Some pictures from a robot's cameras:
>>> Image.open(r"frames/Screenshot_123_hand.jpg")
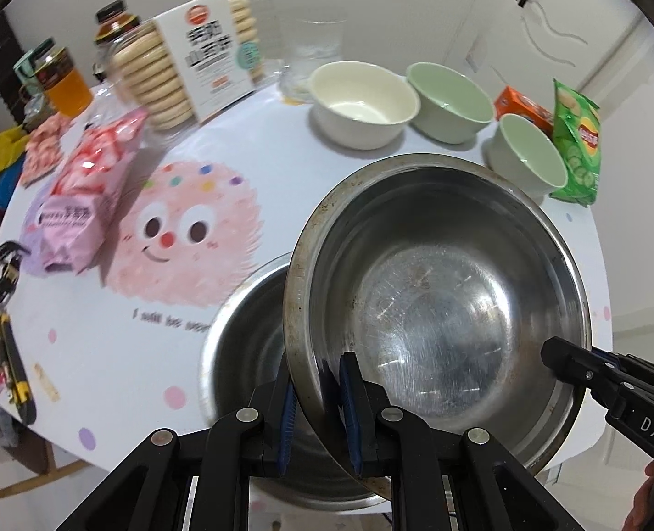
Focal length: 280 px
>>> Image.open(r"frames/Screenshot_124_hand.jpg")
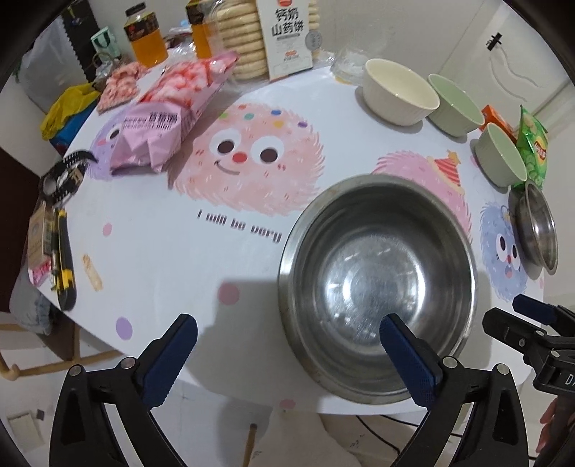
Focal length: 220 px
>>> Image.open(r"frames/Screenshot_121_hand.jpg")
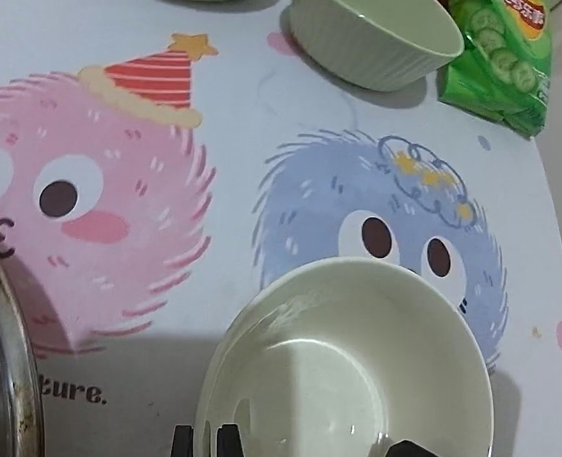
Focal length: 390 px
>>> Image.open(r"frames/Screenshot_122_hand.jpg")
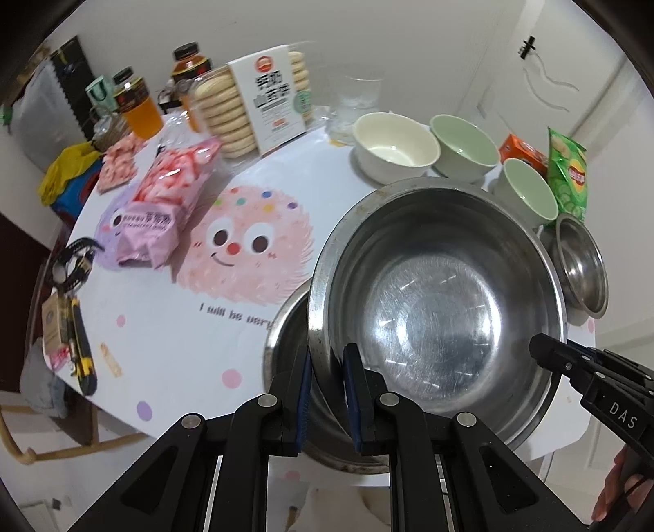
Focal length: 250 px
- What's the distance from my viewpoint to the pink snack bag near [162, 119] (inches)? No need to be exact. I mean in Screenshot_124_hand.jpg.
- I'd say 6 inches.
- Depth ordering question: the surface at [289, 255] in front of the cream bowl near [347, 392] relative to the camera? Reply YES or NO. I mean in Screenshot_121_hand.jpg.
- NO
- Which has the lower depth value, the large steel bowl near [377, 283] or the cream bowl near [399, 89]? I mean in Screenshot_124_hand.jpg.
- Looks like the large steel bowl.
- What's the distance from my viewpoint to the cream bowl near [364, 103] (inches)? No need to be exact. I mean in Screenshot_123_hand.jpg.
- The cream bowl near [364, 103] sits about 12 inches away.
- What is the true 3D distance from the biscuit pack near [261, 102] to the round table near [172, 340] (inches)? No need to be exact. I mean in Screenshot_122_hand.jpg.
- roughly 12 inches
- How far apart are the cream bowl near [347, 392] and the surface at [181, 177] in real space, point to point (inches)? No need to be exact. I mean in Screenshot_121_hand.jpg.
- That's roughly 5 inches.
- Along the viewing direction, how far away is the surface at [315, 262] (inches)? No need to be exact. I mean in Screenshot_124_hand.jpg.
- 7 inches, roughly.
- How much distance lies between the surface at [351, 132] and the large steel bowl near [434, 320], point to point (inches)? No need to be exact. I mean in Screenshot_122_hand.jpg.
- My estimate is 11 inches.
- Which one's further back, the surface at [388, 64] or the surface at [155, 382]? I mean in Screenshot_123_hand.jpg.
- I think the surface at [388, 64].
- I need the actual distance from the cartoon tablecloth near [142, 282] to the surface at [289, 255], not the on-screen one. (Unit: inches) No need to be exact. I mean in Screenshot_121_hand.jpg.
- Estimated: 3 inches.
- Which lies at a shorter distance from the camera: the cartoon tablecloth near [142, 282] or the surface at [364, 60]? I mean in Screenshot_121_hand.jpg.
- It looks like the cartoon tablecloth near [142, 282] is nearer.
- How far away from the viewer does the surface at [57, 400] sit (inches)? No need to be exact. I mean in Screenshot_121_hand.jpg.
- The surface at [57, 400] sits about 5 inches away.
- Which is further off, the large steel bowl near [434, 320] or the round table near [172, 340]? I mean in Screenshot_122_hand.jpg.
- Farther: the round table
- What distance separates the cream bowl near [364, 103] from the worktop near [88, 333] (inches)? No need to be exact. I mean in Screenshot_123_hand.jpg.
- Estimated: 16 inches.
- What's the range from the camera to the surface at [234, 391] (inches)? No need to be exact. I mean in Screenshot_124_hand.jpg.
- It's 7 inches away.
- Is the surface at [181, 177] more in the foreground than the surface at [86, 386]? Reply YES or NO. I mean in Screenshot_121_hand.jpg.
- NO
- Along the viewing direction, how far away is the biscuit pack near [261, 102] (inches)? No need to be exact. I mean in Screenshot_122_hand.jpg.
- Looks like 10 inches.
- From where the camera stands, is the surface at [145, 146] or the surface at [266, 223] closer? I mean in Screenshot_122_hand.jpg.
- Looks like the surface at [266, 223].
